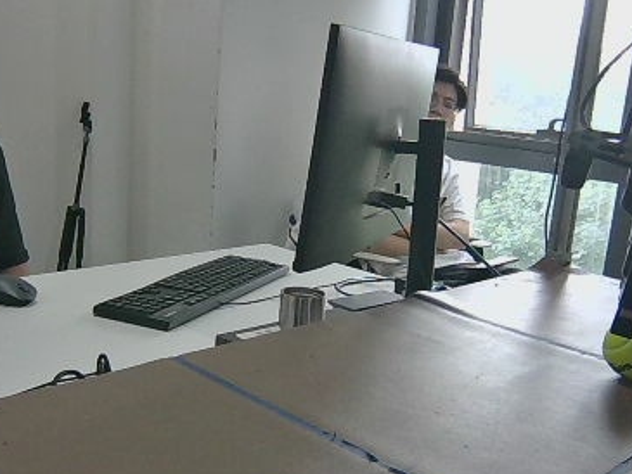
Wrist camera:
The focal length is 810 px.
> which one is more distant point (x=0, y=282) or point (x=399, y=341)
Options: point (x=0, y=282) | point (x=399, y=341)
point (x=0, y=282)
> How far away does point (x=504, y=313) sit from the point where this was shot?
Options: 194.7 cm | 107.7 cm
107.7 cm
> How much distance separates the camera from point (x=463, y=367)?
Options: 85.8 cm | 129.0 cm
85.8 cm
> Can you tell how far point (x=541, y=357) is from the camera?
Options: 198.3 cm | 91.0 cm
91.0 cm
